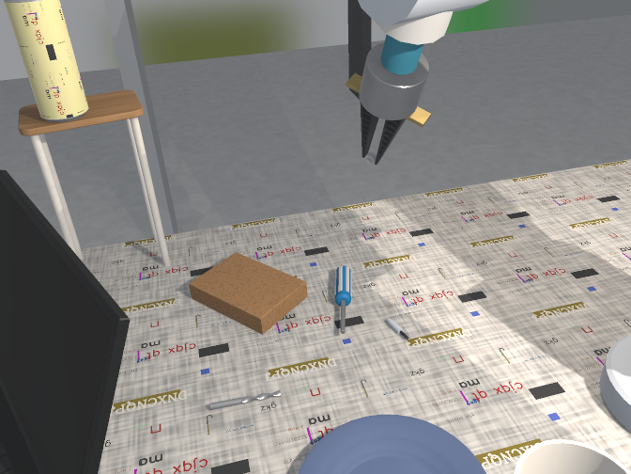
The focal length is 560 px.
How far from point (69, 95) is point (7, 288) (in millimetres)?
222

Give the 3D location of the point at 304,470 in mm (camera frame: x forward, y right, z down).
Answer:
(488, -9, 202)

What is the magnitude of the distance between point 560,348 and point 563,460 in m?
0.25

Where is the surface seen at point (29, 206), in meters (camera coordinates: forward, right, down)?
(0.540, -0.272, -0.029)

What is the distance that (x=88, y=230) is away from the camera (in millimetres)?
2424

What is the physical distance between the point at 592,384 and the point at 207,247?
1.744 ft

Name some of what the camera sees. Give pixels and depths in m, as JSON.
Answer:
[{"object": "screwdriver", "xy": [343, 292], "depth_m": 0.693}, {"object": "box", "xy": [249, 292], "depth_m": 0.694}]

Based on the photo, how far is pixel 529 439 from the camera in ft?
1.72

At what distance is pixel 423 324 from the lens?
26.18 inches

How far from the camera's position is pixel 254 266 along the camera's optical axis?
0.74 metres

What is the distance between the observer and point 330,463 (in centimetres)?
50.0

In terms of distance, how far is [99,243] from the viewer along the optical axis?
2335 millimetres

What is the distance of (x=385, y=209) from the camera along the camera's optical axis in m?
0.90

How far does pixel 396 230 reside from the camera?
84.6 centimetres
